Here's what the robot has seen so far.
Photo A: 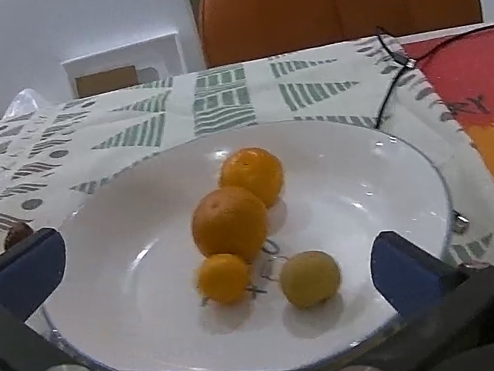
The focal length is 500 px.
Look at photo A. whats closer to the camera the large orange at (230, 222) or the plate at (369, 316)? the plate
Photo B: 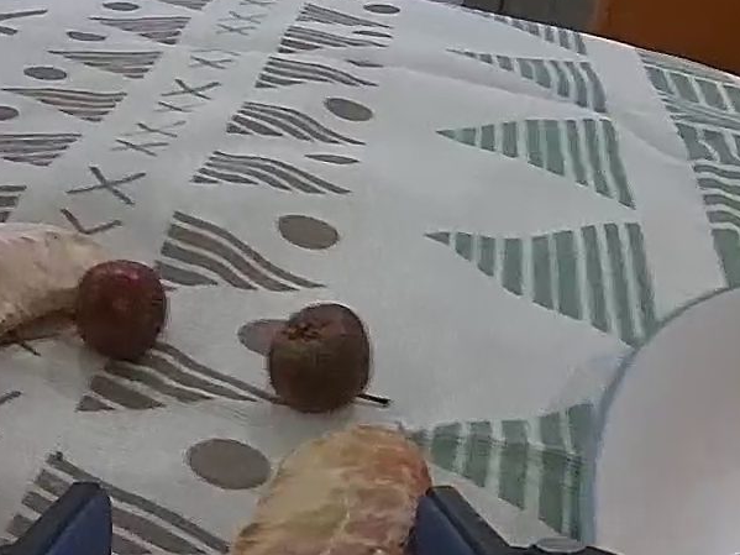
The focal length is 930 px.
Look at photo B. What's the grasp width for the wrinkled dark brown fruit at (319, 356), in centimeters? 2.4 centimeters
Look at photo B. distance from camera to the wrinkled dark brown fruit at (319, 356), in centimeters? 21.1 centimeters
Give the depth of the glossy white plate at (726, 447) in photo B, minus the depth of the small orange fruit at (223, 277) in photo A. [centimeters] -3.7 centimeters
